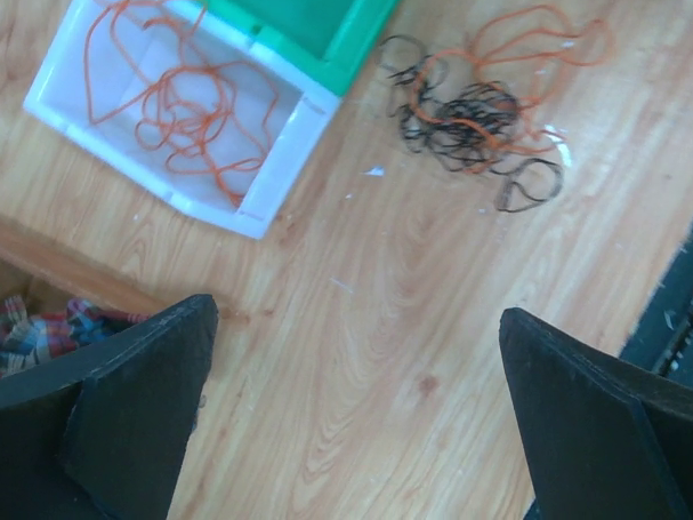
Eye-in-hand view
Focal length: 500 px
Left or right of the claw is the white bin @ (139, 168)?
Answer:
To reach the white bin @ (139, 168), the hand has to go left.
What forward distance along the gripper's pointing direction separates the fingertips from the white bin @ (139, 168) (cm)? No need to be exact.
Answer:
The fingertips would draw level with the white bin @ (139, 168) after a forward move of 17 cm.
